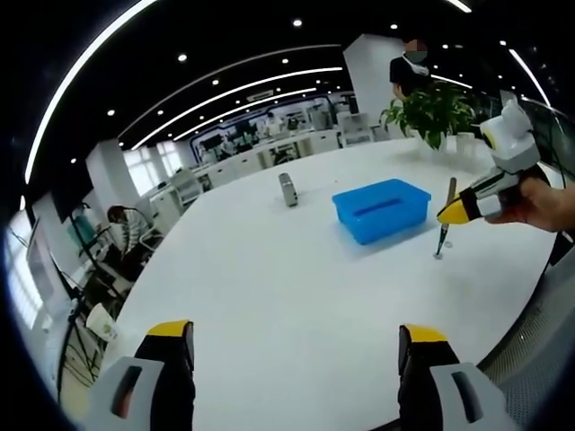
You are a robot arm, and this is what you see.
Camera-to-white table at (269, 269) range?
=> 321 millimetres
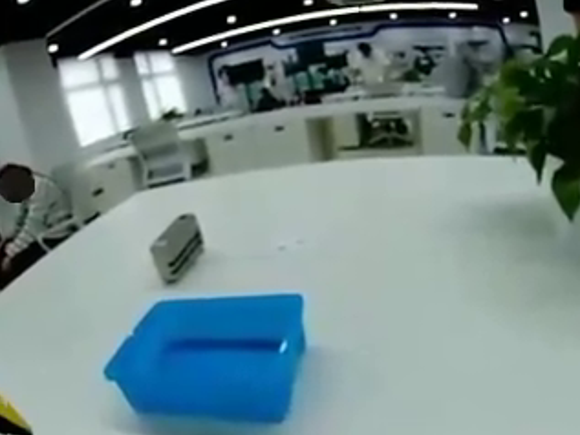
Camera-to-white table at (509, 373) range?
=> 280 millimetres
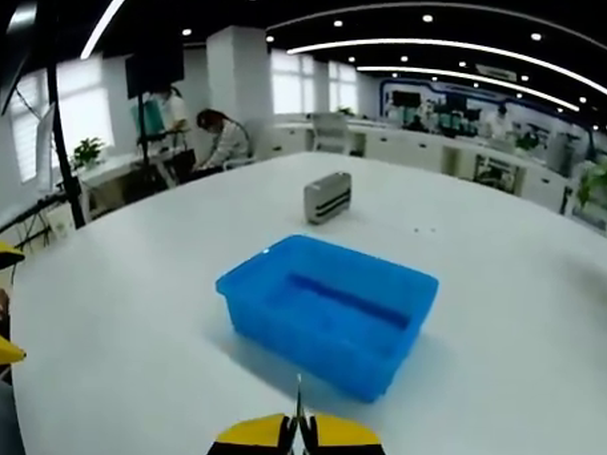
Camera-to-spot at (374, 406) range?
=> 173 millimetres
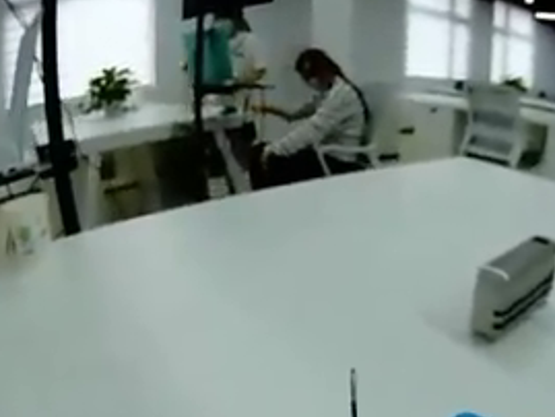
Camera-to-spot at (314, 347) range?
=> 351 millimetres
